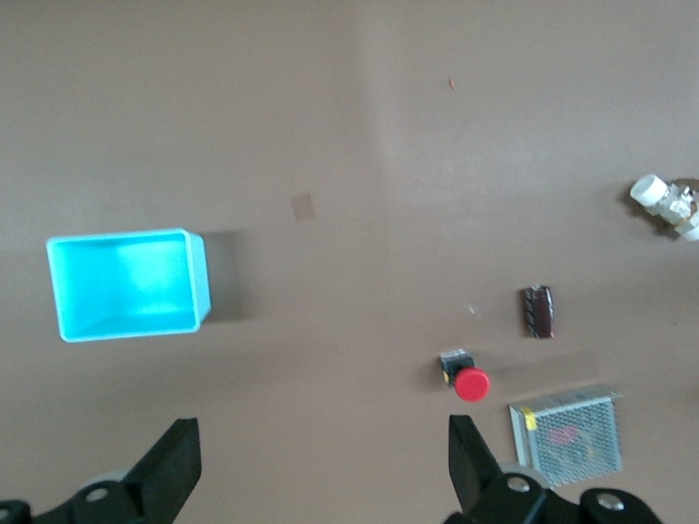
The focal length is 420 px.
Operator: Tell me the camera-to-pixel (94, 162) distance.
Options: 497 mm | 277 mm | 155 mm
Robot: 497 mm
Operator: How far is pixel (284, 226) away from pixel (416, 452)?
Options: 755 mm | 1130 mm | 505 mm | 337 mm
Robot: 337 mm
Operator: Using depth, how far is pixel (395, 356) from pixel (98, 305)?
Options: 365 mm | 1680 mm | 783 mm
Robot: 365 mm
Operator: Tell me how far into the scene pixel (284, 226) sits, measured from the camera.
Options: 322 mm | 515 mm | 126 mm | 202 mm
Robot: 515 mm
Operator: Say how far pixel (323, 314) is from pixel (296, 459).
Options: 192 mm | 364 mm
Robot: 192 mm
